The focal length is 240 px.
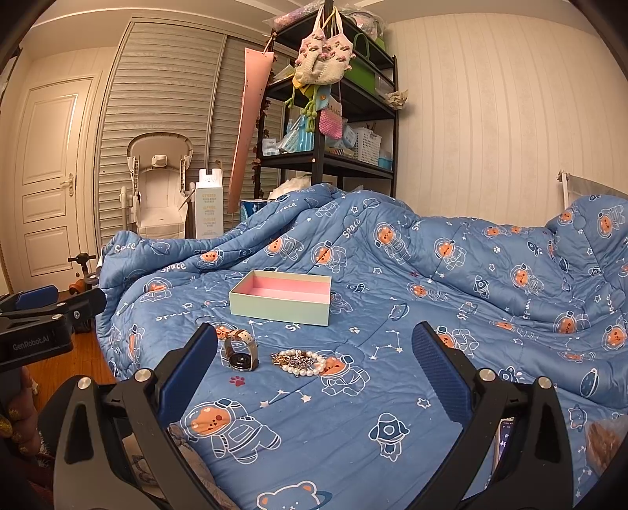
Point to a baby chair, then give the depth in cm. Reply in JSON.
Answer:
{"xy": [159, 188], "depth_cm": 137.8}

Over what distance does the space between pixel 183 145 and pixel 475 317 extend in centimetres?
182.2

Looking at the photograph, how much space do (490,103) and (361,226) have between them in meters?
1.289

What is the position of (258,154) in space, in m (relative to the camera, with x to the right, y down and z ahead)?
(-0.312, -0.560, 1.269)

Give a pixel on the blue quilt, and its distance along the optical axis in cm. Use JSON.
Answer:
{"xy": [451, 298], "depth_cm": 56.4}

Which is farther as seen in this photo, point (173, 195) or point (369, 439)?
point (173, 195)

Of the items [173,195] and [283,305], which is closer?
[283,305]

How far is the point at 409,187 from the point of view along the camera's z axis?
1496 mm

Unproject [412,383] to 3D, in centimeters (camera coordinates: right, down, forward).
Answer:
(14.5, 18.9, 29.4)

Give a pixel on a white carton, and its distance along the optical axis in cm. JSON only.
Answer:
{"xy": [209, 210], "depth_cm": 87.6}

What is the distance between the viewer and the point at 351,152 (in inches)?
47.63

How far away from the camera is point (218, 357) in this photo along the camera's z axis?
1.052ft

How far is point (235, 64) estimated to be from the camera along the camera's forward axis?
1519mm

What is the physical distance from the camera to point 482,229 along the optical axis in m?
0.649

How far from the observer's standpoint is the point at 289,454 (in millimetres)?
180

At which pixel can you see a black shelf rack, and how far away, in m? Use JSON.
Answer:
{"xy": [320, 157], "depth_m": 0.993}

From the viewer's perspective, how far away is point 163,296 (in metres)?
0.463

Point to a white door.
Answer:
(49, 177)

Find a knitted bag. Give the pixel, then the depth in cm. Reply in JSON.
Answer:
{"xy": [320, 59], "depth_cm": 76.5}

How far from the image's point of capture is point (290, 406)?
9.84 inches

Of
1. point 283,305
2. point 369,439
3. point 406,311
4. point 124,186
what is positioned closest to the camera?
point 369,439

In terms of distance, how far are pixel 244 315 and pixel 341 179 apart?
1665 millimetres

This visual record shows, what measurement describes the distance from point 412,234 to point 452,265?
15.9 cm
